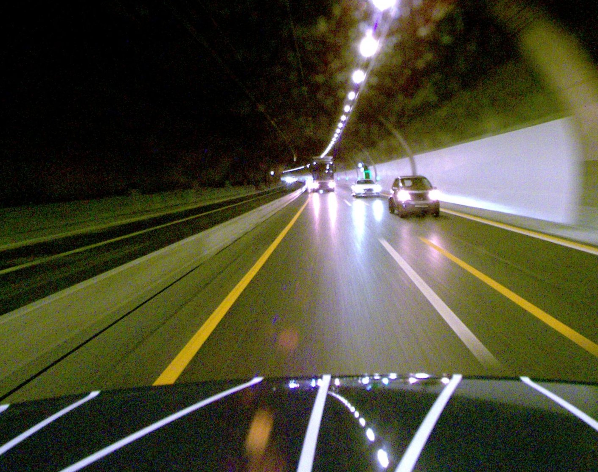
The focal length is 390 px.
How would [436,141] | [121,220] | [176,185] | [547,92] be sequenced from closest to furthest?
1. [547,92]
2. [121,220]
3. [436,141]
4. [176,185]

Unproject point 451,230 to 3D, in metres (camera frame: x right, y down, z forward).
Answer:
(4.43, -0.19, 10.88)

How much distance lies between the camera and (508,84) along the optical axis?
1124cm

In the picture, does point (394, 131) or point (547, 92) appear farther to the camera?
point (394, 131)

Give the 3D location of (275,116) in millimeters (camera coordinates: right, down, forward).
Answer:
(-2125, -11469, 36185)

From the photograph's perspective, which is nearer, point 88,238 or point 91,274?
point 91,274

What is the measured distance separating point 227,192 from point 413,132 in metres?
20.2

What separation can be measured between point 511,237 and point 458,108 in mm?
9044

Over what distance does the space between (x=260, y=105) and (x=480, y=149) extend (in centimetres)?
1841

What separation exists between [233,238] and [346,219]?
5933 mm

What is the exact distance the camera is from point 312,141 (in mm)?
64730

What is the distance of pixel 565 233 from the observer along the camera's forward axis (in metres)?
9.14

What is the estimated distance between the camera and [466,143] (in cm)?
1750

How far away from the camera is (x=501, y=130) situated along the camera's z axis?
13.6 metres

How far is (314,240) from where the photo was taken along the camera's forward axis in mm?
10511

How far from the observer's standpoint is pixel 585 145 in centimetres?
941

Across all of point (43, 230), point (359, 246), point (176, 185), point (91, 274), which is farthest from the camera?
point (176, 185)

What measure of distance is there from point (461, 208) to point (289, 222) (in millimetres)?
7626

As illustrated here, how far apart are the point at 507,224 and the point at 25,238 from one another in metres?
14.6

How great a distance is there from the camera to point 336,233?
11.4m

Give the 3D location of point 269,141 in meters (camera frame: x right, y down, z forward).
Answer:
(-3.55, -12.27, 48.93)

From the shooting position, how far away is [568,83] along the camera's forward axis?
29.4 ft

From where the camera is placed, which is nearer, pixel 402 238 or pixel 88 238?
pixel 402 238
